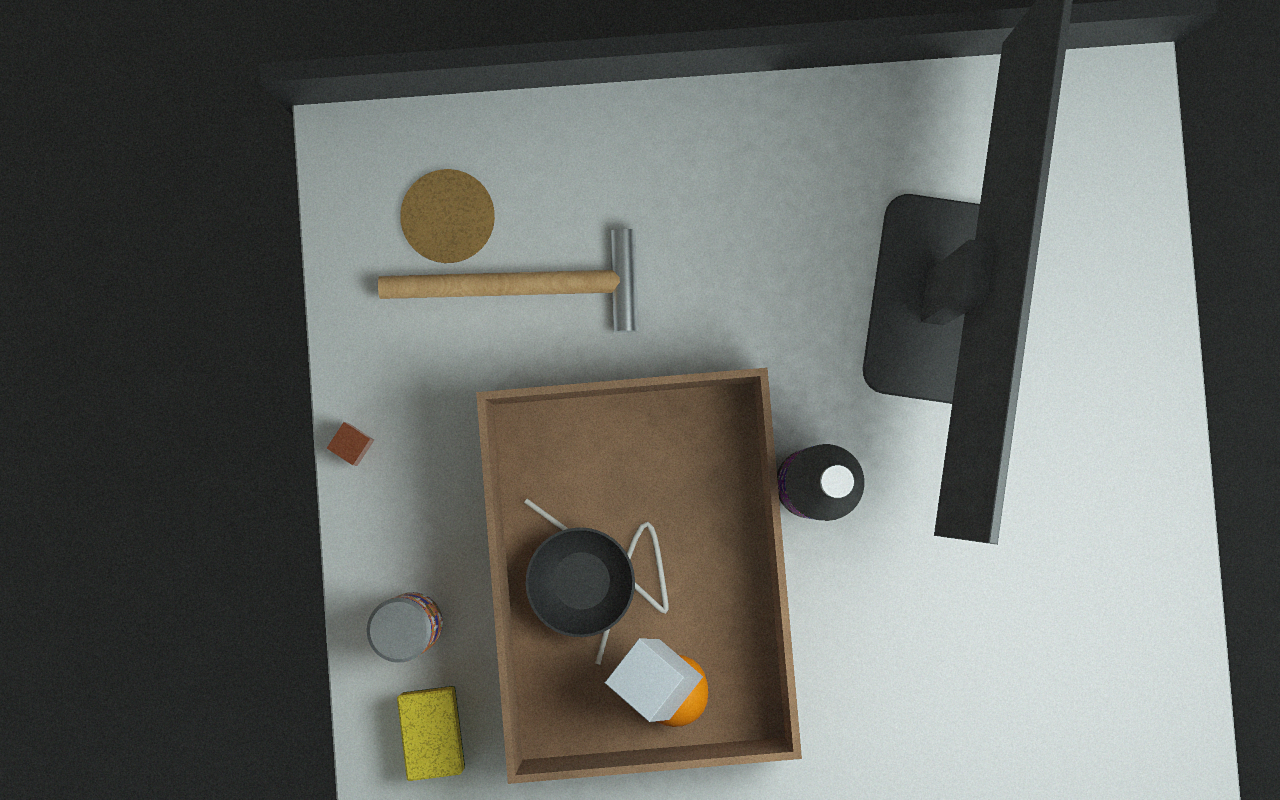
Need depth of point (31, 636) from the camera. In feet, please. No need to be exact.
9 feet
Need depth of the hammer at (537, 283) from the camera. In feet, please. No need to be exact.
7 feet
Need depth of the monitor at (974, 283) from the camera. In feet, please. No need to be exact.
6 feet
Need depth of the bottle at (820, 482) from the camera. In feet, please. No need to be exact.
6 feet
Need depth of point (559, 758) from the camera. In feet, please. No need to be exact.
7 feet
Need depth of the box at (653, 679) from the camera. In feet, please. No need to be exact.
6 feet
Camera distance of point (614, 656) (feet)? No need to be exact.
7 feet
